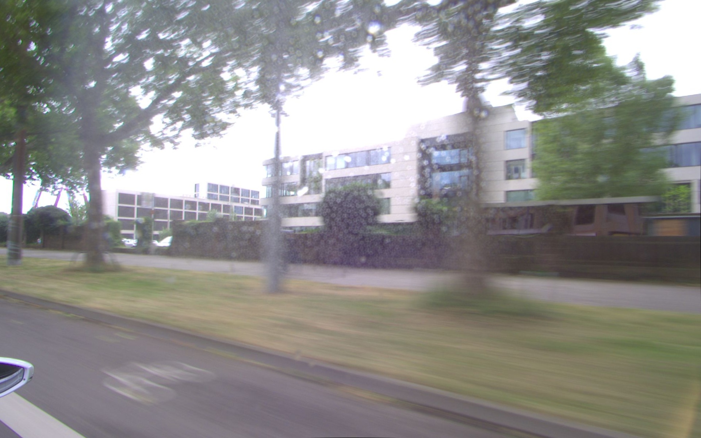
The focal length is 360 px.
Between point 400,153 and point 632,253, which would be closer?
point 632,253

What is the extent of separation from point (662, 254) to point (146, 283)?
52.2 ft

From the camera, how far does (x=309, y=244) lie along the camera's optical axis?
1915 cm

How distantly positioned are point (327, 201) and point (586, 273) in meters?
11.5

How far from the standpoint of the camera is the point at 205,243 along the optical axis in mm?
23832

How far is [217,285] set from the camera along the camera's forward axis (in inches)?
402

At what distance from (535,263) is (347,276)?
7033 millimetres

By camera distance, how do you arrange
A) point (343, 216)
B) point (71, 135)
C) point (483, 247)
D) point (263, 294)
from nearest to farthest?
point (483, 247)
point (263, 294)
point (343, 216)
point (71, 135)

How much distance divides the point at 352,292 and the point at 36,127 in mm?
21568

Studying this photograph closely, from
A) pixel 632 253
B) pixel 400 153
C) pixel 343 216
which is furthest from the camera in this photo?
pixel 400 153

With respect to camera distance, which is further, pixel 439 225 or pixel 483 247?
pixel 439 225

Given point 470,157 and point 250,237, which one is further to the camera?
point 250,237

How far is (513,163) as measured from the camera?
46.9m

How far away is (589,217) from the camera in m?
13.6

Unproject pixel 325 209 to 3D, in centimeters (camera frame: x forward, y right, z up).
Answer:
(1852, -133, 80)

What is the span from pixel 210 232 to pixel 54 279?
12.6 meters

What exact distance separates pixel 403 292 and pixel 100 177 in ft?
40.1

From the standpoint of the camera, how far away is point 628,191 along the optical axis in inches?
807

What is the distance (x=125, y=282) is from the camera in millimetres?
10595

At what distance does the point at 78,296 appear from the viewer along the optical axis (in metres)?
7.82

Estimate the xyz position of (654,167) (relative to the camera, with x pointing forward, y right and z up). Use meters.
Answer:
(20.07, 17.00, 3.14)

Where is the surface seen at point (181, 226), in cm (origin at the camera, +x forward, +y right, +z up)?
(2560, -1208, -6)

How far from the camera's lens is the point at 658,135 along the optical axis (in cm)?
2144
